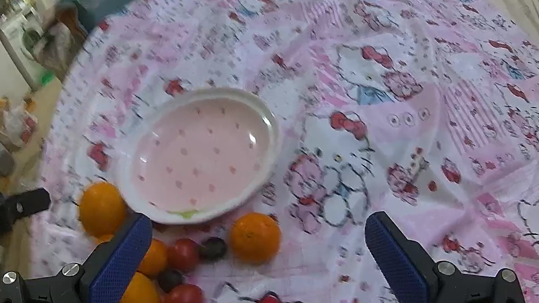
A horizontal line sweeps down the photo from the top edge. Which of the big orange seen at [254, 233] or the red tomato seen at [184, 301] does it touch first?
the big orange
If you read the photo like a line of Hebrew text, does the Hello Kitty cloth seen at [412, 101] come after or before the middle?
before
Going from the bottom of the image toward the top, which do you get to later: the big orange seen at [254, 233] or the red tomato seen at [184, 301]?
the big orange
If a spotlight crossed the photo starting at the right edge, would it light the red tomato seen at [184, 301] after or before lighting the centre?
after
